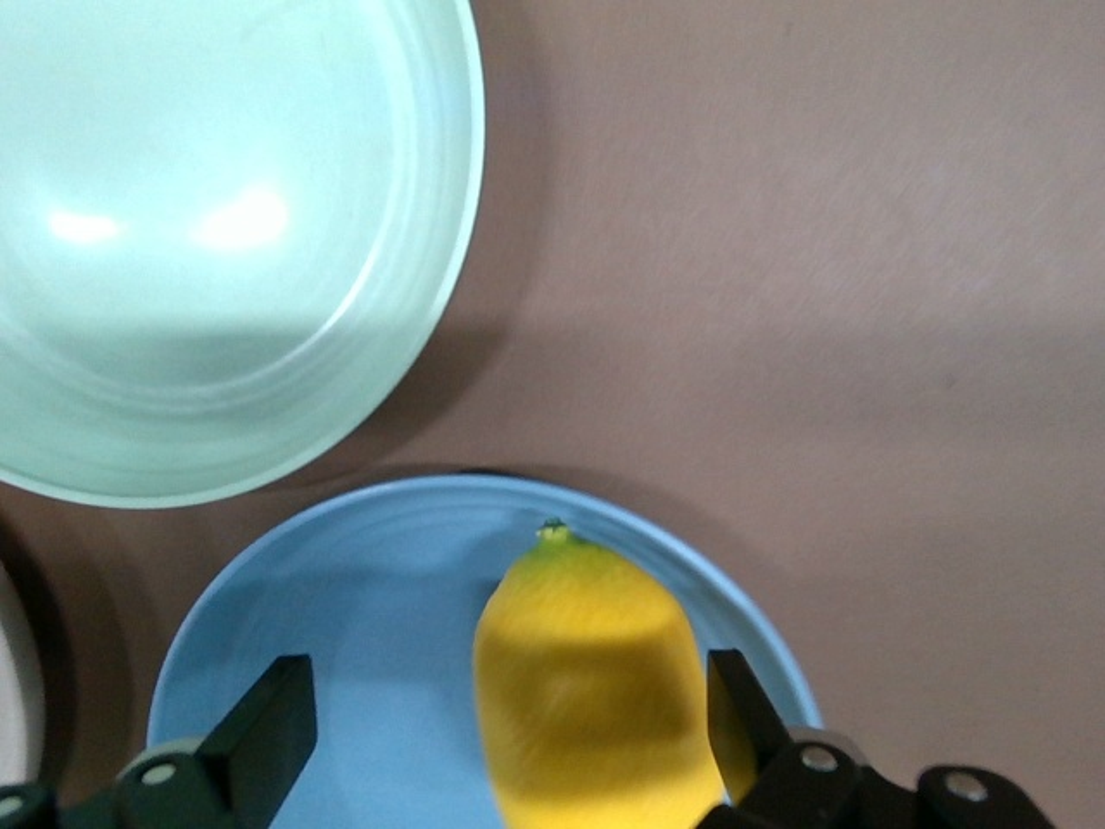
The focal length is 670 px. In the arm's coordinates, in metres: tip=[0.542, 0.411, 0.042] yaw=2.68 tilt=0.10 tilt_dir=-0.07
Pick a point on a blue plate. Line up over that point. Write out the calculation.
Blue plate: pixel (373, 582)
Where the gripper would land: (512, 660)
Error right in the picture ≈ -0.046 m
Error up in the picture ≈ 0.006 m
Picture right, in the arm's axes = (cos(yaw), sin(yaw)) = (cos(2.68), sin(2.68)) = (-0.895, 0.445)
Picture up, in the arm's axes = (-sin(yaw), cos(yaw)) = (-0.445, -0.895)
Move = error right × picture right + error up × picture up = -0.046 × (-0.895, 0.445) + 0.006 × (-0.445, -0.895) = (0.038, -0.026) m
New position = tip + move = (0.542, 0.411) + (0.038, -0.026) = (0.580, 0.385) m
Distance to move = √(0.038² + (-0.026)²) = 0.046 m
Already lined up (within 0.02 m)? 0.046 ≥ 0.02, so no
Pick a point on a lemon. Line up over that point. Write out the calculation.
Lemon: pixel (584, 657)
Where the gripper would land: (512, 660)
Error right in the picture ≈ 0.018 m
Error up in the picture ≈ 0.008 m
Picture right, in the arm's axes = (cos(yaw), sin(yaw)) = (cos(2.68), sin(2.68)) = (-0.895, 0.445)
Picture up, in the arm's axes = (-sin(yaw), cos(yaw)) = (-0.445, -0.895)
Move = error right × picture right + error up × picture up = 0.018 × (-0.895, 0.445) + 0.008 × (-0.445, -0.895) = (-0.020, 0.001) m
New position = tip + move = (0.542, 0.411) + (-0.020, 0.001) = (0.522, 0.412) m
Distance to move = √((-0.020)² + 0.001²) = 0.02002 m
Already lined up (within 0.02 m)? 0.02002 ≥ 0.02, so no
